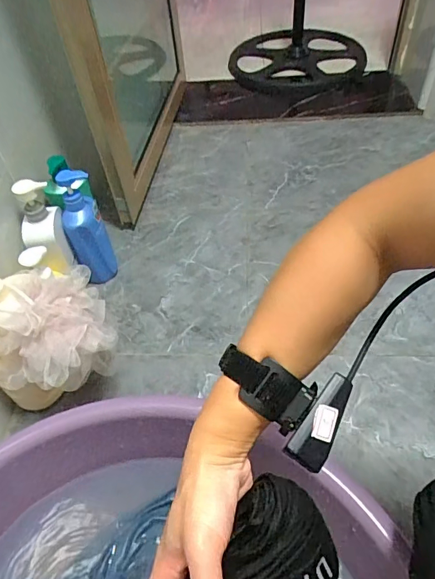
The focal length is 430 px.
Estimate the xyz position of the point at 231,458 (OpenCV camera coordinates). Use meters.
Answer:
(0.009, 0.115, 0.292)

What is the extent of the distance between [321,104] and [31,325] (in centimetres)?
110.0

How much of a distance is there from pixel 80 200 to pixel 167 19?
3.642ft

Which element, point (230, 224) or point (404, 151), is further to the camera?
point (404, 151)

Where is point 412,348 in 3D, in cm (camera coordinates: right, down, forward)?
(34.6, 10.5, 75.8)

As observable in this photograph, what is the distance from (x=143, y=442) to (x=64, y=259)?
0.415m

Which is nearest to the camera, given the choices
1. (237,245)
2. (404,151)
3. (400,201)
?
(400,201)

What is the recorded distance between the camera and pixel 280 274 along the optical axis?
0.305 meters

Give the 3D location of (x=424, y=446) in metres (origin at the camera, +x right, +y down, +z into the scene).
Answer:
(0.316, 0.239, 0.650)

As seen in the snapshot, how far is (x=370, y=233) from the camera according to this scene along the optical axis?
11.44 inches

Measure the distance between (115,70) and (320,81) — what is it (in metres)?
0.839

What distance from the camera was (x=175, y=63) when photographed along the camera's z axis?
158.1 cm

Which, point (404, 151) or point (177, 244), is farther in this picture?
point (404, 151)

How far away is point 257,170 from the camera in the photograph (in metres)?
1.115

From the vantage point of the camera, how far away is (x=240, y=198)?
42.01 inches

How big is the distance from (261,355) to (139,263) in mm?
696

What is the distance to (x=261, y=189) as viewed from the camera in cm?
107.7

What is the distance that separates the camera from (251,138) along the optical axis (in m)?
1.221

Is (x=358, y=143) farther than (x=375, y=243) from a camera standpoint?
Yes

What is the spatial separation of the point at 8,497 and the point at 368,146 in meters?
1.089

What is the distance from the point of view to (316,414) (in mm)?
308

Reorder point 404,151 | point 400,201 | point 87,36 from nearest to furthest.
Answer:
point 400,201 → point 87,36 → point 404,151

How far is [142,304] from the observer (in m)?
0.879
